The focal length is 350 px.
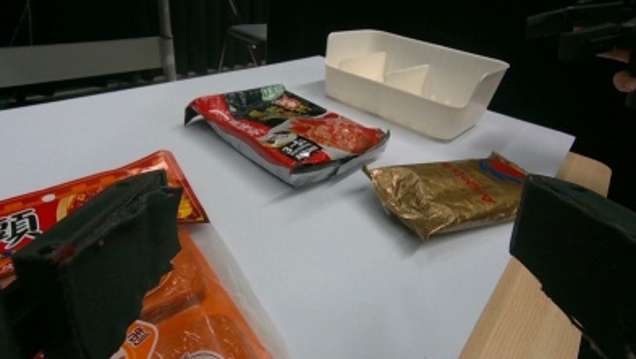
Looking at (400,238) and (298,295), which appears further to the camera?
(400,238)

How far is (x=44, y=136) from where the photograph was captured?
0.35m

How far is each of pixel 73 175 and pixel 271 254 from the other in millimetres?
195

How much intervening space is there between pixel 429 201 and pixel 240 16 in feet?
8.07

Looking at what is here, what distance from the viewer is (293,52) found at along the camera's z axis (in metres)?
1.49

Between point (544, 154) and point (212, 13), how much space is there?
2428 millimetres

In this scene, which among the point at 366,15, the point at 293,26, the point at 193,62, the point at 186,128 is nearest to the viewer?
the point at 186,128

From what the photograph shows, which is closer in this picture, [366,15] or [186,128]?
[186,128]

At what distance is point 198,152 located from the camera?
36.0 cm

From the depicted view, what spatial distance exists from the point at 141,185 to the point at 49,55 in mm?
1785

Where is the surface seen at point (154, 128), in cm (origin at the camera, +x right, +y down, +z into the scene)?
(-18.6, -5.8, 39.4)

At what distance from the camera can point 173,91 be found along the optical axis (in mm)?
499

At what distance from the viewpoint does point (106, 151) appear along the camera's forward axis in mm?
341

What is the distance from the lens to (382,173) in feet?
1.03

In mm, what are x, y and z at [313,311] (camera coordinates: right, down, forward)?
(-3, 81, 217)

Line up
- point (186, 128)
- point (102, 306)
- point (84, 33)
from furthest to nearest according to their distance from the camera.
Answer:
point (84, 33)
point (186, 128)
point (102, 306)

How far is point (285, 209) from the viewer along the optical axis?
0.987 feet

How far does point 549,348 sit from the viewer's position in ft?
0.76

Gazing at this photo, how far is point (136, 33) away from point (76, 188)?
197.8cm

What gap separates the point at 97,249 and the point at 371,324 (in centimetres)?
18.9

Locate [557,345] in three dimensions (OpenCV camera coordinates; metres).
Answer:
(0.159, 0.110, 0.237)

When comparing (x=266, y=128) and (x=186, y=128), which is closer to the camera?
(x=266, y=128)

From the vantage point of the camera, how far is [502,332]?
0.24 m
